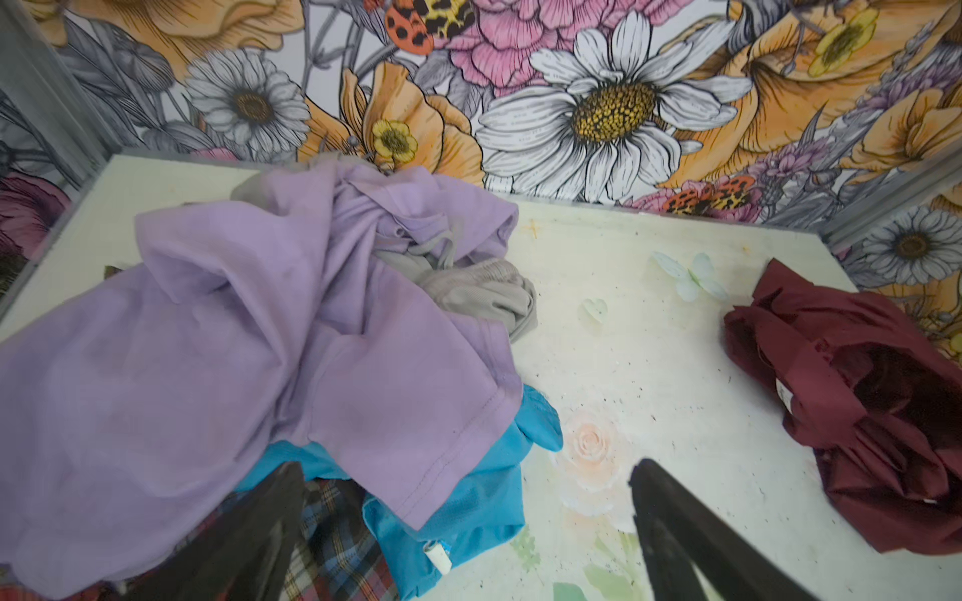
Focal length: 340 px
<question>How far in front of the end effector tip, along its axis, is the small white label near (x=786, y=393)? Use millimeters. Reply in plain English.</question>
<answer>Counting only the direction the gripper points, the small white label near (x=786, y=393) is ahead of the jaw tips by 206 mm.</answer>
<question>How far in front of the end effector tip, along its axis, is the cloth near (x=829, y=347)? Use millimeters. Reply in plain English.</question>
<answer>Counting only the direction the gripper points, the cloth near (x=829, y=347) is ahead of the jaw tips by 216 mm.</answer>
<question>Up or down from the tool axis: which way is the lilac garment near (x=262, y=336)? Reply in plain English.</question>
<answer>In the tool frame, the vertical direction toward the lilac garment near (x=262, y=336) is down.</answer>
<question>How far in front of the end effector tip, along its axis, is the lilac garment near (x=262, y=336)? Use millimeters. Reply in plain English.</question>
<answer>Counting only the direction the gripper points, the lilac garment near (x=262, y=336) is ahead of the jaw tips by 114 mm.</answer>
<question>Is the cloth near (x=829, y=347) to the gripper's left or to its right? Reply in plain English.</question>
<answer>In this image, the cloth near (x=829, y=347) sits on the gripper's right.</answer>
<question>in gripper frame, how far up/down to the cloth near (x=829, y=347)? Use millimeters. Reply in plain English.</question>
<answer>In the end effector's frame, the vertical correction needed to align with the cloth near (x=829, y=347) is 114 mm down.</answer>
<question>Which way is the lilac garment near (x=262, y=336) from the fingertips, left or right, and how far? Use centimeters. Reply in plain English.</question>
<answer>The sideways correction needed to align the end effector with the lilac garment near (x=262, y=336) is 12.5 cm left.</answer>
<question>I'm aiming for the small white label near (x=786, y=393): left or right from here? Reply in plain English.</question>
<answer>Relative to the end effector, the small white label near (x=786, y=393) falls on the right.</answer>
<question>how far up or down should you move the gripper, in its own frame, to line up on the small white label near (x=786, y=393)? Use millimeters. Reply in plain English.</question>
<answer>The up/down move of the end effector in its own frame that lines it up with the small white label near (x=786, y=393) is 162 mm down.</answer>
